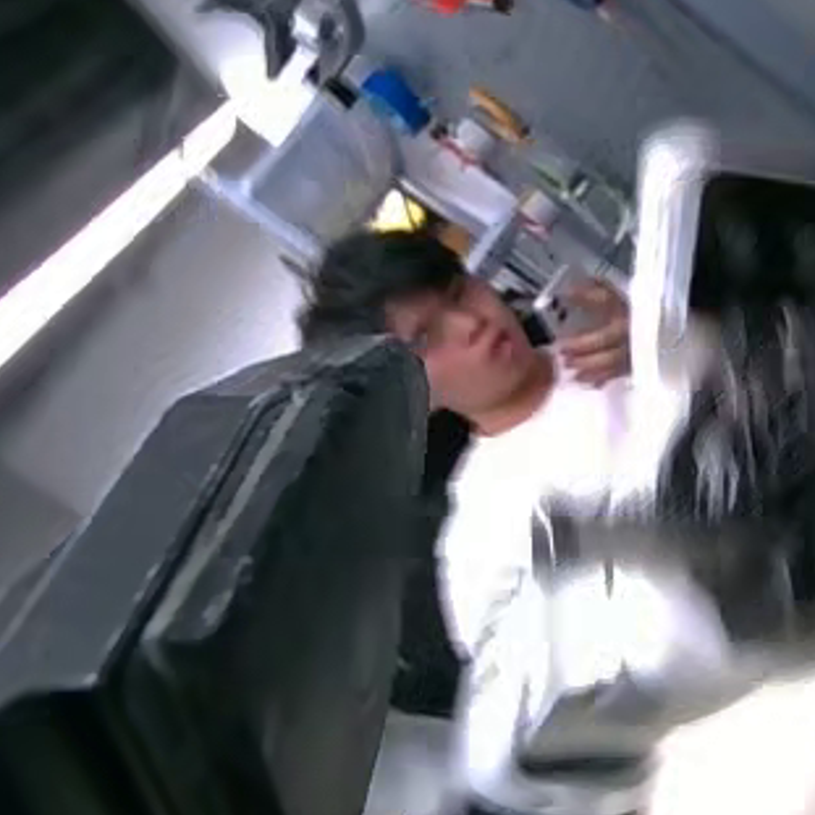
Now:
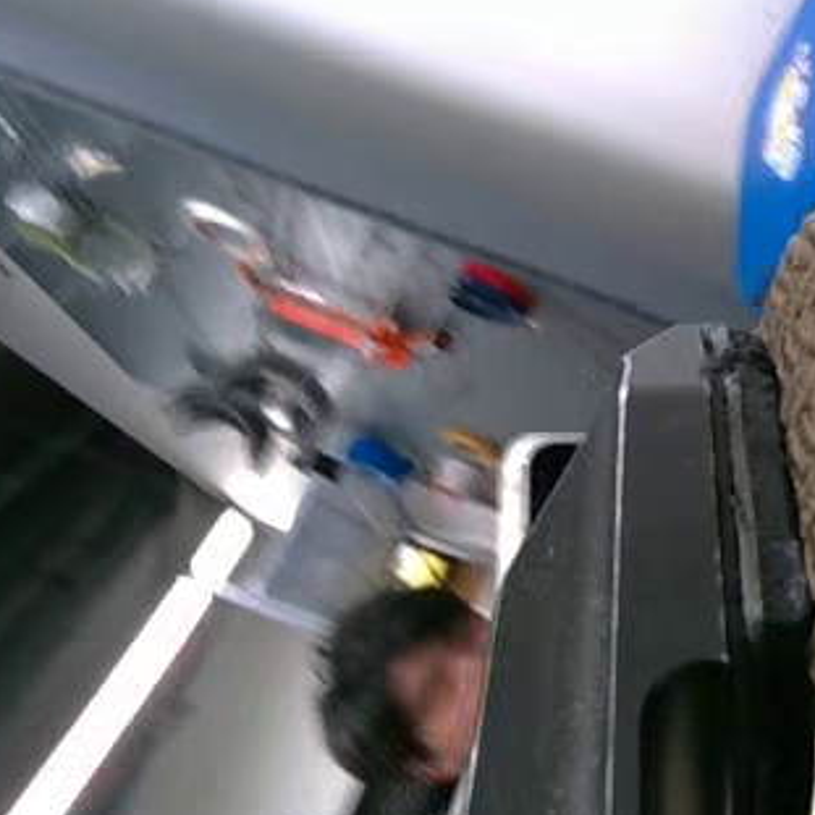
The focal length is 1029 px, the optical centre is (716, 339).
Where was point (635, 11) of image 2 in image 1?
out of view
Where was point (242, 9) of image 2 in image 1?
out of view
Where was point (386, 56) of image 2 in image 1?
out of view
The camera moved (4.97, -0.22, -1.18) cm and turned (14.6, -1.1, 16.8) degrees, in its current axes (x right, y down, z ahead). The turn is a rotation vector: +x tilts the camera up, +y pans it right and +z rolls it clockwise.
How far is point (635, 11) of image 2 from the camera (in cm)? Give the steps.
Match in image 1: out of view, so can't triangulate
Estimated depth ≈ 82.3 cm
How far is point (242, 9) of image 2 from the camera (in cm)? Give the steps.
Match in image 1: out of view, so can't triangulate
Estimated depth ≈ 92.5 cm
